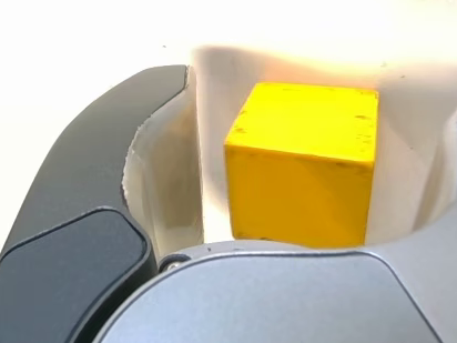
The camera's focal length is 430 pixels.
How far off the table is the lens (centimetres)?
13.7 centimeters
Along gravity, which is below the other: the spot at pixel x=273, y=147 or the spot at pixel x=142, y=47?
the spot at pixel x=142, y=47
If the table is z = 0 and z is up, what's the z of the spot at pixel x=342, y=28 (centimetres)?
0.0 centimeters
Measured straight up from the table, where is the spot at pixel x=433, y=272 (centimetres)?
9.2 centimeters
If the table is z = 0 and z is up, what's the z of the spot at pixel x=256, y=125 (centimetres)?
3.4 centimeters
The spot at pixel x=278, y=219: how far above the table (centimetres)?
4.7 centimeters
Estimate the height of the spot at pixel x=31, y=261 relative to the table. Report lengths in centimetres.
10.5 centimeters
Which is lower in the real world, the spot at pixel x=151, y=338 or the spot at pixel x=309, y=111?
the spot at pixel x=309, y=111
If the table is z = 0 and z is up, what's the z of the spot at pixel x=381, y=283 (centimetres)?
9.6 centimeters
